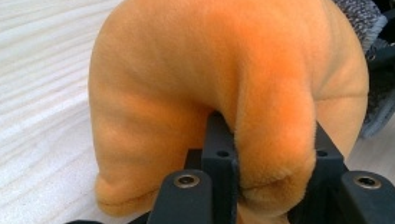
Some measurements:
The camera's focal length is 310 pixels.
the orange plush sock seen at (229, 68) distance from lens = 8.0 centimeters.
distance from camera to pixel (105, 126) = 11.4 centimeters.
spatial distance the orange plush sock seen at (229, 68) to pixel (352, 98) = 4.8 centimeters.
pixel (210, 114) camera range = 10.0 centimeters.
farthest of pixel (233, 19) and pixel (57, 147) = Pixel (57, 147).
camera range to pixel (352, 98) = 9.9 centimeters.
measured distance pixel (210, 114) to pixel (233, 19) = 3.3 centimeters.
pixel (25, 99) depth beyond pixel (26, 185) = 3.2 centimeters.
